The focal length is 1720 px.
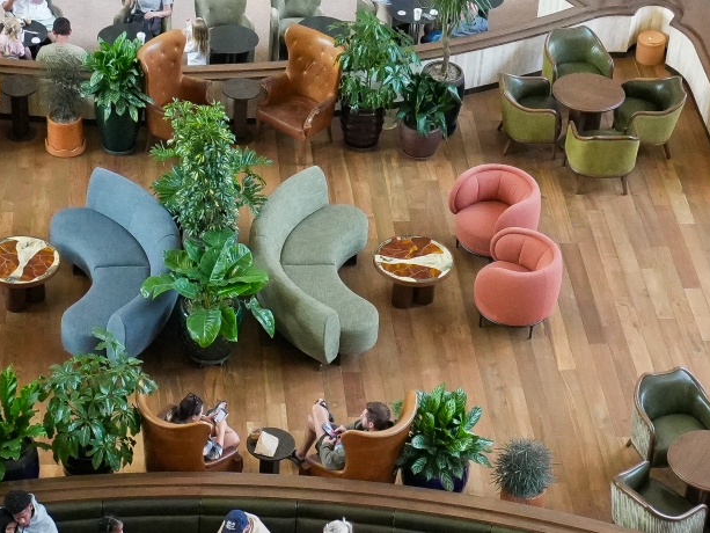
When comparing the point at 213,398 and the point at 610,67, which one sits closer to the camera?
the point at 213,398

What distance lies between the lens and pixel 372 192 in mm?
12363

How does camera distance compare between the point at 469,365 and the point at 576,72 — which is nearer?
the point at 469,365

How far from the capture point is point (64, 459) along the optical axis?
28.8ft

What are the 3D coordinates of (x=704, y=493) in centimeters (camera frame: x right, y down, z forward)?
(185, 120, 923)

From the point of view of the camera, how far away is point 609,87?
41.7ft

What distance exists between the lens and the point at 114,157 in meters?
12.6

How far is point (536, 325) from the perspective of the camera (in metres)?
11.0

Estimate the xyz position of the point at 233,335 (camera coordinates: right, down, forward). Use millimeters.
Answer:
(-703, 398, 9906)

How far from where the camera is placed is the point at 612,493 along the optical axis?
30.5ft

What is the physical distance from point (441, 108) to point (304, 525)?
15.2ft

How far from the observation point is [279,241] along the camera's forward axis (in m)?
10.9

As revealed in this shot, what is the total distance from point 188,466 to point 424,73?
183 inches

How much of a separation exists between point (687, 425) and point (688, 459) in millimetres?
607

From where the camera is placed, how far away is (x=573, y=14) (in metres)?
14.0

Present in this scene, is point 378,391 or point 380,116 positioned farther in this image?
point 380,116

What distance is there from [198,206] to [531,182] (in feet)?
8.07

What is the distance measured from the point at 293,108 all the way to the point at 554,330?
2.89 metres

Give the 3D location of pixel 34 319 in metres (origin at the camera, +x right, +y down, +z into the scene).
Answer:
(-2.03, 0.33, 10.77)

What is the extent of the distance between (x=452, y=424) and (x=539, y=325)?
84.3 inches

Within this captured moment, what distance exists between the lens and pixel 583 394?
410 inches
